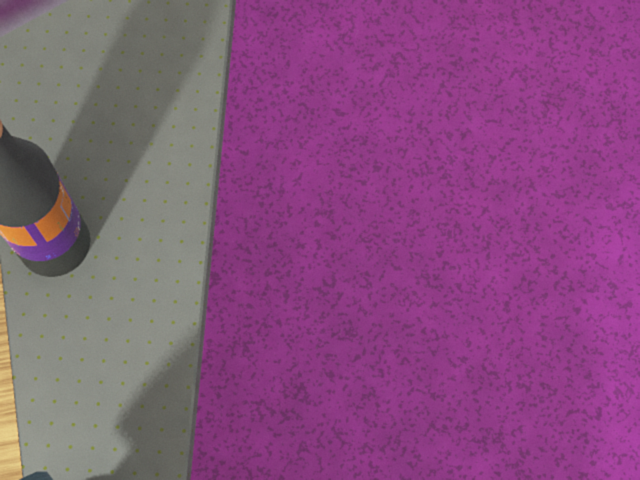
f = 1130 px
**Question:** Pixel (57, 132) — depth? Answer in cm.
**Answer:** 97.0 cm.

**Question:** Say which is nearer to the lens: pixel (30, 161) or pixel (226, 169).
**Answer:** Pixel (30, 161).

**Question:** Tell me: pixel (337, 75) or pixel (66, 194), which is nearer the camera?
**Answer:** Pixel (66, 194).

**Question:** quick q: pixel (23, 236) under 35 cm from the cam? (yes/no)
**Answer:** No.

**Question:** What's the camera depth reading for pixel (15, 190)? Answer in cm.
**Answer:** 77.9 cm.

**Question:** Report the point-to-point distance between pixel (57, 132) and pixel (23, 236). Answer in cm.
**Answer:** 16.2 cm.

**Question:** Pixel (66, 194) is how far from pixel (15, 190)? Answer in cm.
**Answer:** 7.5 cm.

